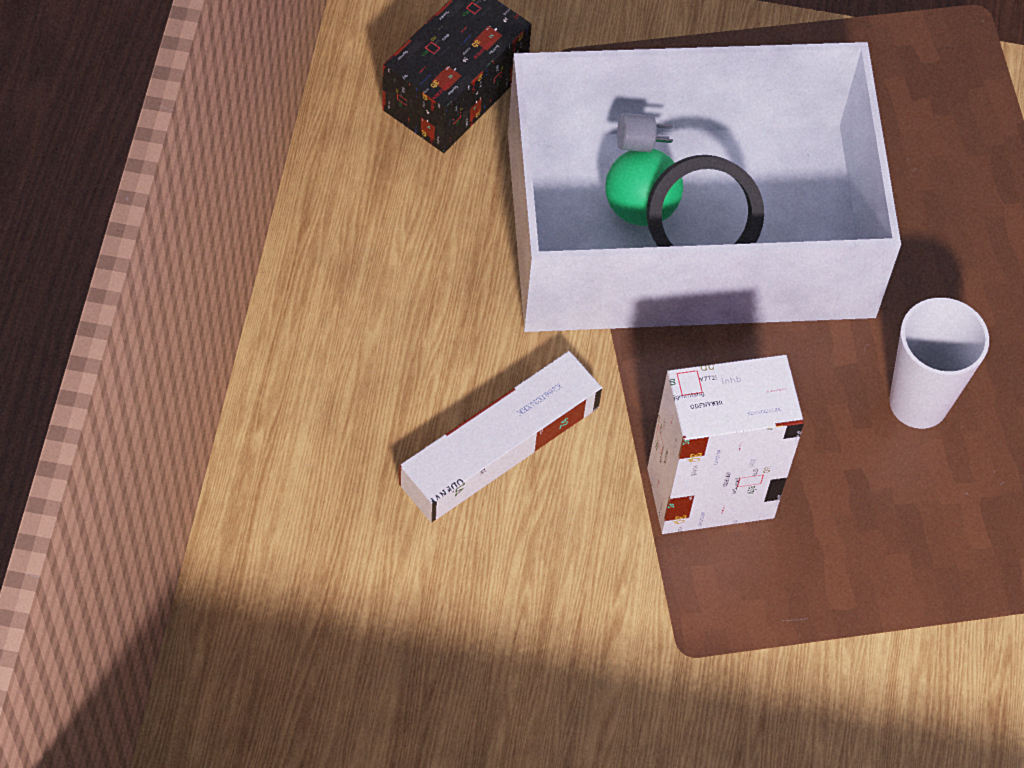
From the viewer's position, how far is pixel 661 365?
2163 mm

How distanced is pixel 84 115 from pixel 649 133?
45.46 inches

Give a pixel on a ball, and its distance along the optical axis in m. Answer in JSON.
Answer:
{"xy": [638, 184], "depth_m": 2.171}

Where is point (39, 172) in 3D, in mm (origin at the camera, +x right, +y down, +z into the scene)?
(-565, -253, 3083)

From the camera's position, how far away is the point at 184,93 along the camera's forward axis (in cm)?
171.9

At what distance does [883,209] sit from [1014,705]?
416 millimetres

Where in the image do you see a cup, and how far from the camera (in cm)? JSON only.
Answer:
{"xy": [939, 348], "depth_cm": 212.6}

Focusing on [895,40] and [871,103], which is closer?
[871,103]

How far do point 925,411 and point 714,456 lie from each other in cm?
23.1

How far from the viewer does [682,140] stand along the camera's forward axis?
2267 mm

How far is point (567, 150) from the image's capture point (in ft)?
7.404

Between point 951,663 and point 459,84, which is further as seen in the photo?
point 459,84

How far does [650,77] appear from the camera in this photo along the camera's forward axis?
2195 mm

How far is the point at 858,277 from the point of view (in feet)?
6.992

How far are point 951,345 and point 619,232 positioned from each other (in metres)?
0.304

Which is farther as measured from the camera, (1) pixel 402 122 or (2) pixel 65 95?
(2) pixel 65 95

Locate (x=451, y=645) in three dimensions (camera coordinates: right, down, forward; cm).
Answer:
(-4.8, 20.6, 203.5)

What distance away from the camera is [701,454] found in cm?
196.9

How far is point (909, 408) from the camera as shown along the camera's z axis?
2118 mm
